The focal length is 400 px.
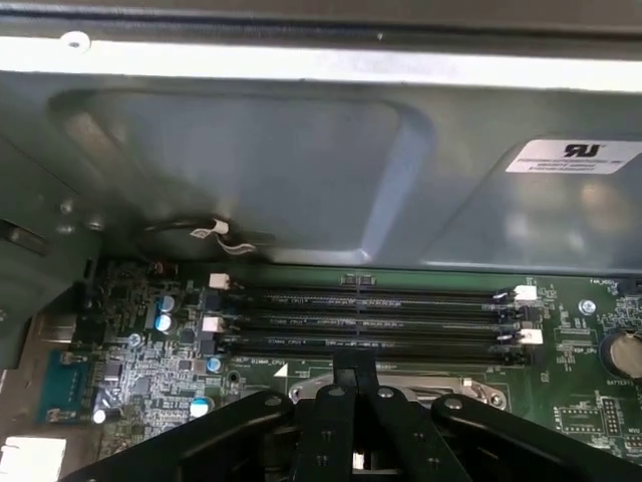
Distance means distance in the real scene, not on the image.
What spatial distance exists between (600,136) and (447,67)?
5.5 centimetres

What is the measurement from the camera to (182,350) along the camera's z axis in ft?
0.627

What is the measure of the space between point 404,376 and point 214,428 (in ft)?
0.388

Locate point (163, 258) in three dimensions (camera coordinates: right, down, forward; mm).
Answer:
(-78, 6, 194)

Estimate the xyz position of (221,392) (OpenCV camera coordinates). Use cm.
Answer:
(-4.7, 6.9, 18.6)

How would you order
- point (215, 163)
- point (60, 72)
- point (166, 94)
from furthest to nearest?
point (215, 163) → point (166, 94) → point (60, 72)

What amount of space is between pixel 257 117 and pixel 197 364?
0.445 ft

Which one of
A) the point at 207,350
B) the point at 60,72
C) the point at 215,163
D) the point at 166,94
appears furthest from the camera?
the point at 207,350

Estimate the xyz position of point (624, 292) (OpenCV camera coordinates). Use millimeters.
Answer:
(157, 24, 204)

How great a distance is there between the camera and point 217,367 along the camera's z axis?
18.1 centimetres

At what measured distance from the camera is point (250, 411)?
99 mm

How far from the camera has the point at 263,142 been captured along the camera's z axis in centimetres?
10.6

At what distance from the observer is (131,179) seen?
4.95 inches

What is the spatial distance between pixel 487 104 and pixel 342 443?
79 millimetres

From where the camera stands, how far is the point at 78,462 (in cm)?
16.4

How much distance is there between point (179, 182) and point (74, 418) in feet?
0.421

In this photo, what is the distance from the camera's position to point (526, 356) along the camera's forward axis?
17.8 centimetres

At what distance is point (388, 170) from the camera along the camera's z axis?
4.60 inches

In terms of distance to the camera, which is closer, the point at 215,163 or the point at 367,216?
the point at 215,163

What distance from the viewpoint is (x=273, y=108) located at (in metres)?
0.091

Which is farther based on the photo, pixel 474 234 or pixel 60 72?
pixel 474 234

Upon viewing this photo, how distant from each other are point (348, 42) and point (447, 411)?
9.1cm
